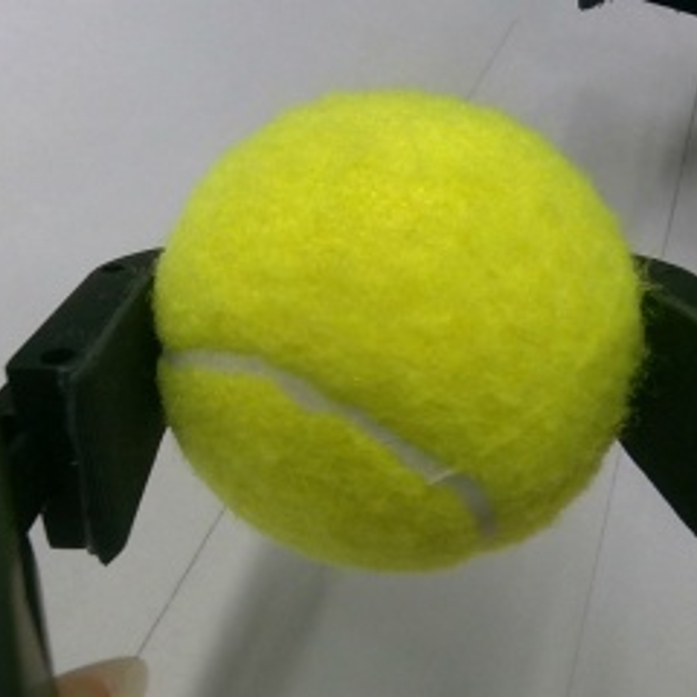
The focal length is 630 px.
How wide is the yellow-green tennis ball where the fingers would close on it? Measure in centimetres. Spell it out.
Five centimetres.

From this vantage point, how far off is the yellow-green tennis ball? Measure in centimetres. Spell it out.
Five centimetres.

